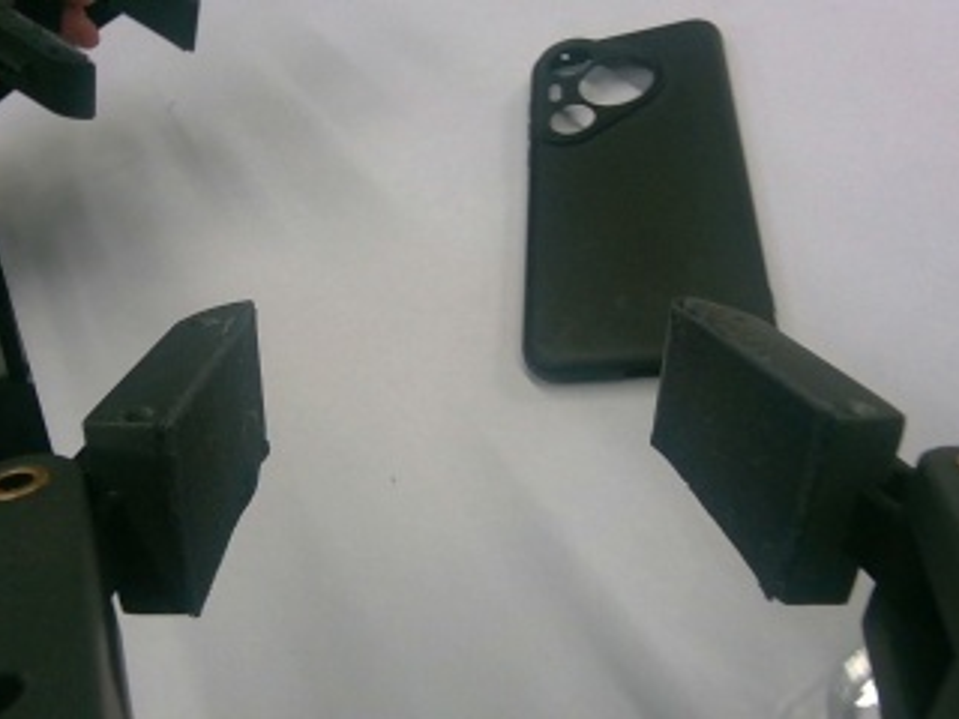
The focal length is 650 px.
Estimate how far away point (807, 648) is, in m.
0.158
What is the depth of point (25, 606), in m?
0.054
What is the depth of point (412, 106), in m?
0.317
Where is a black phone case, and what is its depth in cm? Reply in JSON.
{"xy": [642, 238], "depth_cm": 22.3}
